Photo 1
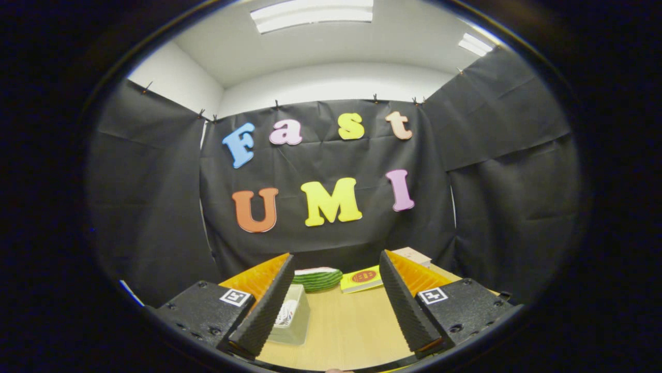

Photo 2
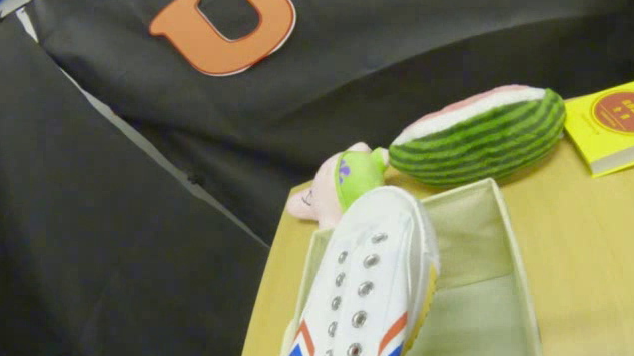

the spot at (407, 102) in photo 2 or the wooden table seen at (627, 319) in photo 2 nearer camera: The wooden table seen at (627, 319) in photo 2
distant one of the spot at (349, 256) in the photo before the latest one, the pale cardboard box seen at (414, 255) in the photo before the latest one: The spot at (349, 256) in the photo before the latest one
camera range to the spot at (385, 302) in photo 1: 0.554 m
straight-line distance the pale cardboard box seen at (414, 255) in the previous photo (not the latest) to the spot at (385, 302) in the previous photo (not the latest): 0.362 m
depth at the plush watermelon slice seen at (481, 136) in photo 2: 0.420 m
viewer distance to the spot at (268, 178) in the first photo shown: 1.134 m
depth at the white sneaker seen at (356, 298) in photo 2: 0.149 m
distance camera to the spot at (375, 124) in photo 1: 1.297 m
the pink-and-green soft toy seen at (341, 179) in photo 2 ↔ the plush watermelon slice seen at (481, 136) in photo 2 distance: 0.236 m
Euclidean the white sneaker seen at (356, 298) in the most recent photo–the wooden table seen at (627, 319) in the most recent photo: 0.322 m
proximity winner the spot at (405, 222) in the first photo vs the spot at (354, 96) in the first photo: The spot at (405, 222) in the first photo
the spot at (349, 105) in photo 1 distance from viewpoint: 1.337 m
